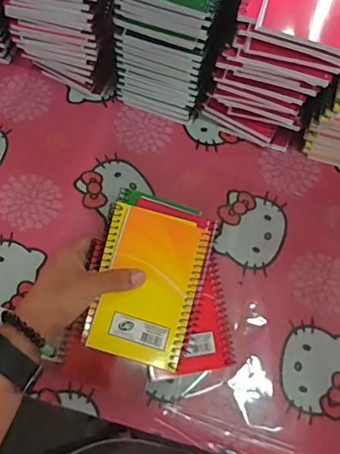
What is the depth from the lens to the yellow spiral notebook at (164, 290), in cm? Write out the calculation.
Opposite edges: (165, 213), (126, 360)
Physical size parallel to the image plane ≈ 13.9 cm
Apparent size = √((165 − 126)² + (360 − 213)²) = 152 px
Focal length ≈ 470 px
Distance = focal length × physical size / apparent size = 470 × 13.9 / 152 = 43.0 cm
